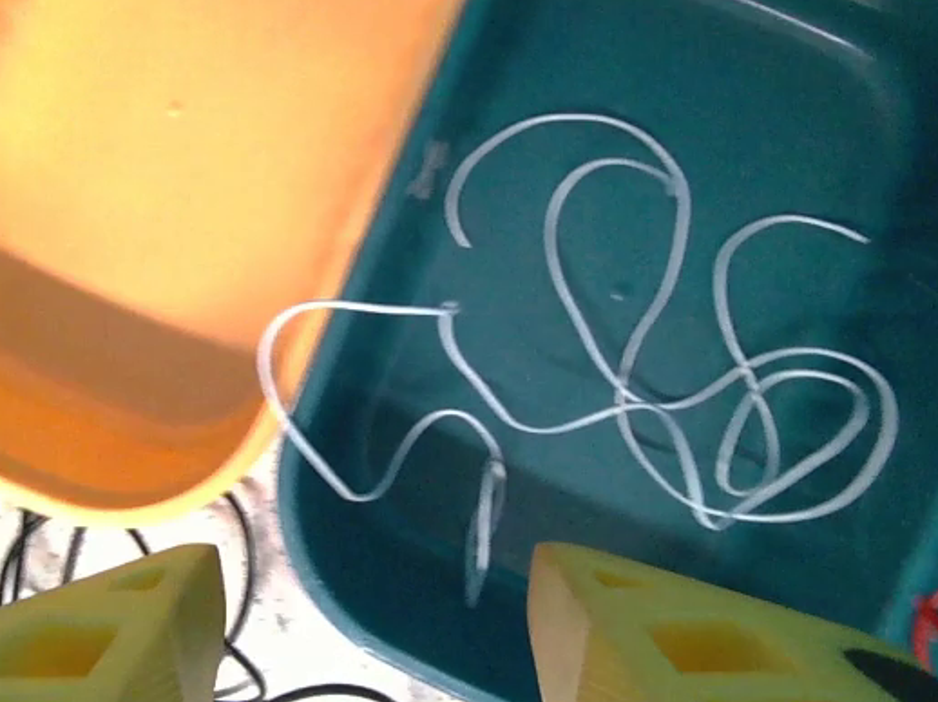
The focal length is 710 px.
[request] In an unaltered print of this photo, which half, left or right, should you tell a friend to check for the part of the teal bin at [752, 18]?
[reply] right
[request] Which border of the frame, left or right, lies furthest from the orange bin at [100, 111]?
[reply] right
